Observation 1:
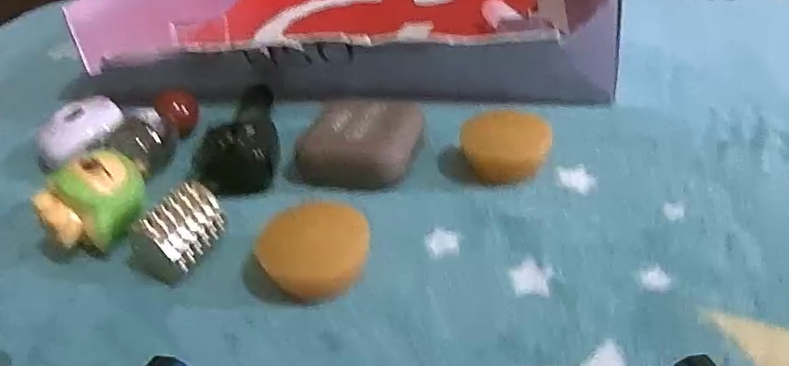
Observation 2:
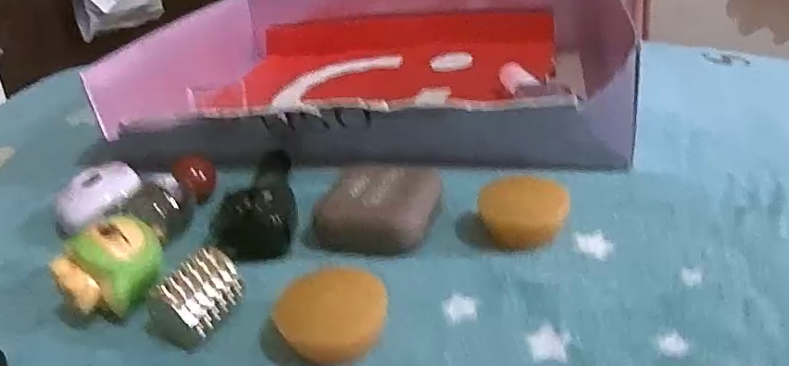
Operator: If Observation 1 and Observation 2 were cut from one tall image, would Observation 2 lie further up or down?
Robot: up
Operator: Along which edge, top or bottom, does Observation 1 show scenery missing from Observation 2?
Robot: bottom
